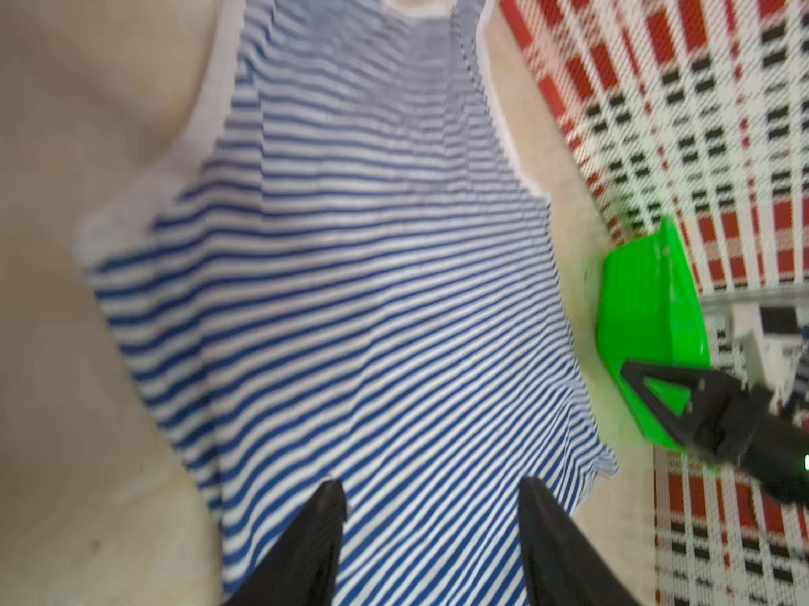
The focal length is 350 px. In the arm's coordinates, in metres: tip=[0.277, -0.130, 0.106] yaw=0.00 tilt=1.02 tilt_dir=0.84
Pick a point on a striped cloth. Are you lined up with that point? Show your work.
Striped cloth: pixel (334, 311)
Spot straight below the gripper: (260, 455)
Gap right in the image ≈ 0.034 m
Gap up in the image ≈ 0.067 m
Image right, in the arm's axes = (cos(yaw), sin(yaw)) = (cos(0.00), sin(0.00)) = (1.000, 0.000)
Image up, in the arm's axes = (-sin(yaw), cos(yaw)) = (0.000, 1.000)
Move = gap right · image right + gap up · image up = 0.034 · (1.000, 0.000) + 0.067 · (0.000, 1.000) = (0.034, 0.067) m
Target = tip + move = (0.277, -0.130) + (0.034, 0.067) = (0.311, -0.063) m
Length of the move = √(0.034² + 0.067²) = 0.075 m
Lined up (within 0.02 m)? 0.075 ≥ 0.02, so no
